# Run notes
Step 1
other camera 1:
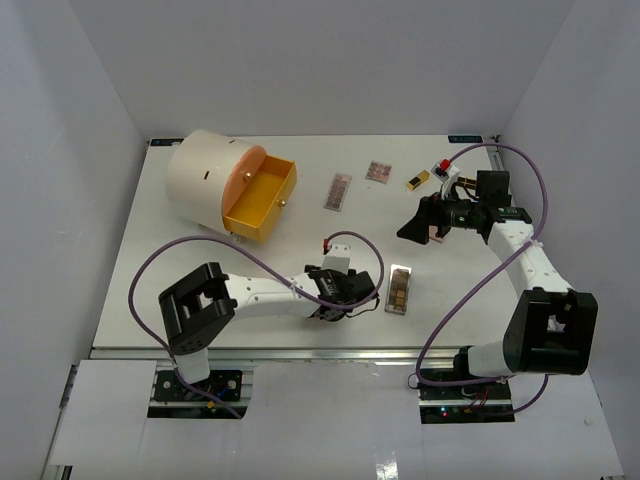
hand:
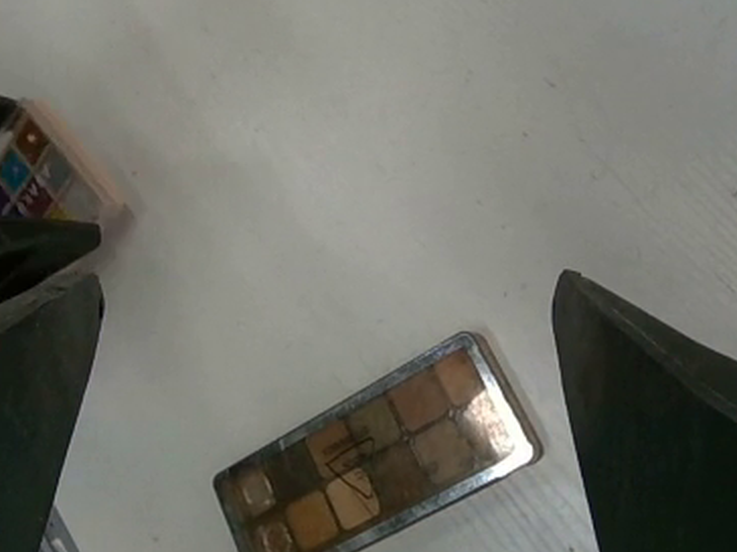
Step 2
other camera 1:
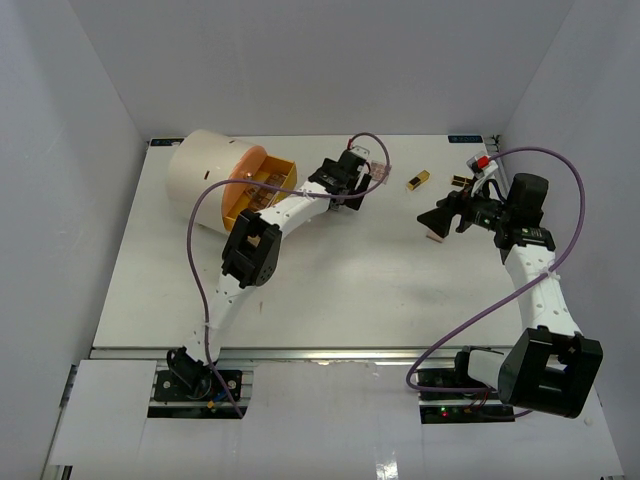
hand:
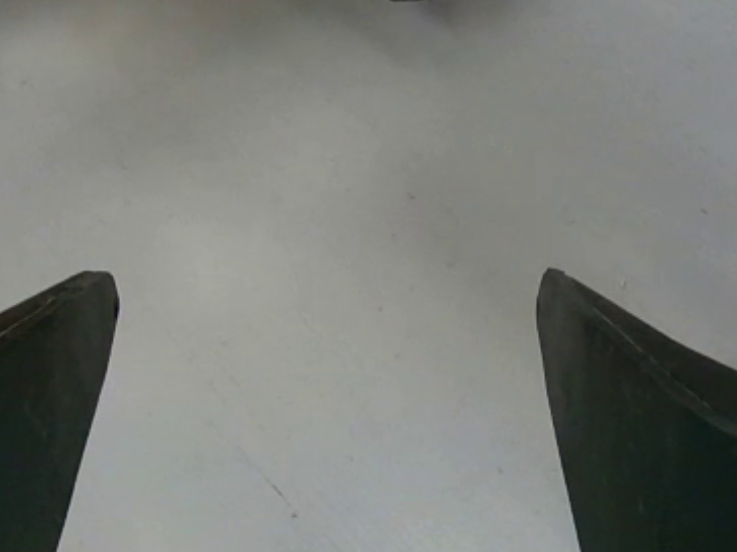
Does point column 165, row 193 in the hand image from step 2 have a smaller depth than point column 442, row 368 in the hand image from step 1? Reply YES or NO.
NO
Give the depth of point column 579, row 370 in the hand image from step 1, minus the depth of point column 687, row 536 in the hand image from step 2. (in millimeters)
50
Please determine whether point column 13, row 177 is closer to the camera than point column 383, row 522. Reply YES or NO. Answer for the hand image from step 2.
NO
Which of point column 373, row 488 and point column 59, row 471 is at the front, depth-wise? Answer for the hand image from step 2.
point column 59, row 471
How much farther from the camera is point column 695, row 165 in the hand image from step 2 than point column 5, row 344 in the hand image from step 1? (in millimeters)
238
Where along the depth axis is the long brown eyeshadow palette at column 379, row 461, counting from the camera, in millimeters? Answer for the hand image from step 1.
312
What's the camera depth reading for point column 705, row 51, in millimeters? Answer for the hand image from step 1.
274
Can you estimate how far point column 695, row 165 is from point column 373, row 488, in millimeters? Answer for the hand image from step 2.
201
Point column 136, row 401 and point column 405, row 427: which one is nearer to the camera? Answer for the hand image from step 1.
point column 405, row 427
